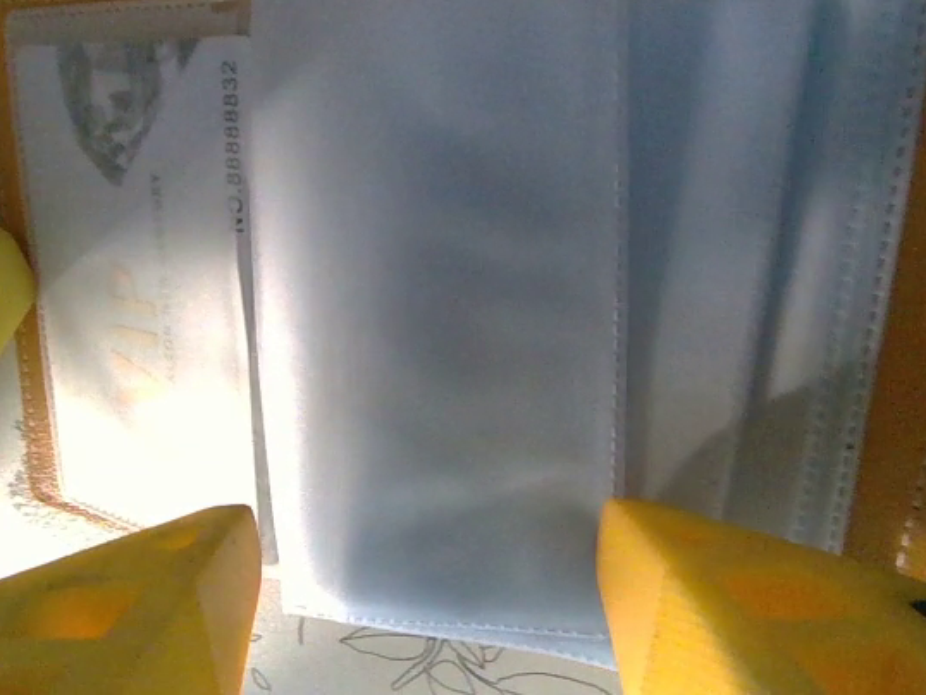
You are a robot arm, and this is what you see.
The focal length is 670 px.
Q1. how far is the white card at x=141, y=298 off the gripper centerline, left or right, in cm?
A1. Approximately 5.0 cm left.

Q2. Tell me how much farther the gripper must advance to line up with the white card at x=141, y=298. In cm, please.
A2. 3.7 cm along the approach axis.

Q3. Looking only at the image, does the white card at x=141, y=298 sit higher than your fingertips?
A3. Yes.

